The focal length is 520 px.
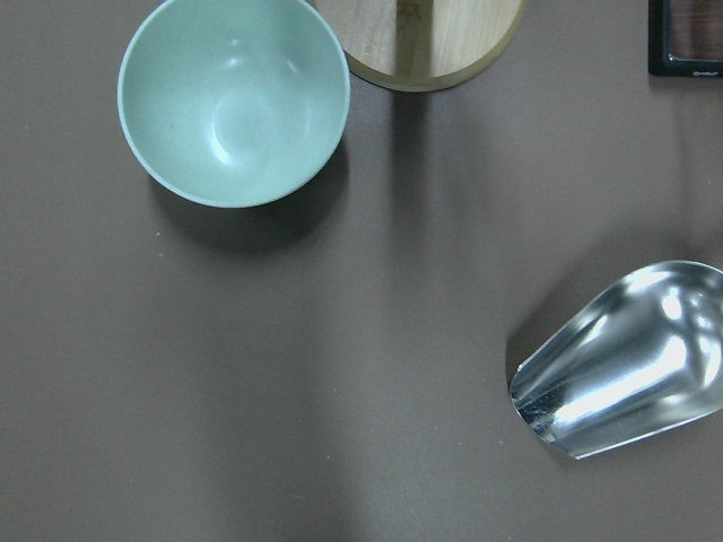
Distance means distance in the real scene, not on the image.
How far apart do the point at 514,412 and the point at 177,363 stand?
226 mm

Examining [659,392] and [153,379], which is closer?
[659,392]

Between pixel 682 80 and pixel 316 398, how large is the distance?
326 millimetres

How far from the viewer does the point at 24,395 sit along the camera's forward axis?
1.157 ft

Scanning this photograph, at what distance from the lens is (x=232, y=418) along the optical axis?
34.8 cm

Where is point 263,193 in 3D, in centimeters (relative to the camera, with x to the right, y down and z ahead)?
(-6.2, -4.7, 32.6)

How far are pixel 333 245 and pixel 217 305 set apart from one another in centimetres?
8.8

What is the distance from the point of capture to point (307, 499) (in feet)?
1.131

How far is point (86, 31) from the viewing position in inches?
14.30

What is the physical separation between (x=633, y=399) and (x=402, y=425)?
0.145 m

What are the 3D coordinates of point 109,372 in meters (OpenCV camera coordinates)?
(-0.171, 0.069, 0.352)

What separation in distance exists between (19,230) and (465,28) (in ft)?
1.092

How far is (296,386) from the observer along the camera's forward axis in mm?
348

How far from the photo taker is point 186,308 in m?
0.352

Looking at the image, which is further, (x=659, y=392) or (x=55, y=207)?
(x=55, y=207)

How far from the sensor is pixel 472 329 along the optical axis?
0.347 m

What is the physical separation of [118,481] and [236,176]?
0.717 ft

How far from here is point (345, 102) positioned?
295mm

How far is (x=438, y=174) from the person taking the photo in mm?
352

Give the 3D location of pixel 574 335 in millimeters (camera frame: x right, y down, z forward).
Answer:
(130, 41, 322)

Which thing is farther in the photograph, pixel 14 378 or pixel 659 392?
pixel 14 378
